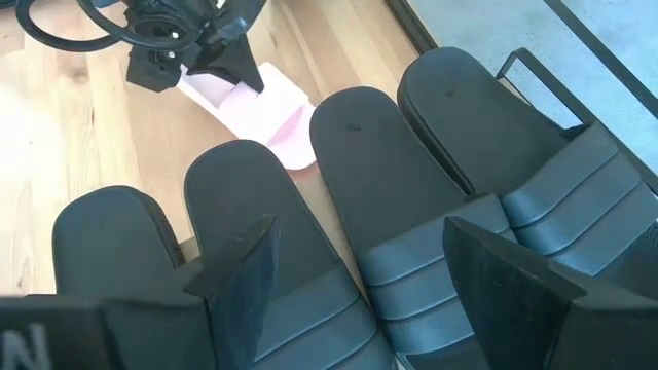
1. What distance along the pointing axis separates the jaws from the black slide at pixel <394, 191>? A rough figure will do.
about 12 centimetres
2. Is the black slide at pixel <394, 191> left or right of the robot hand?
right
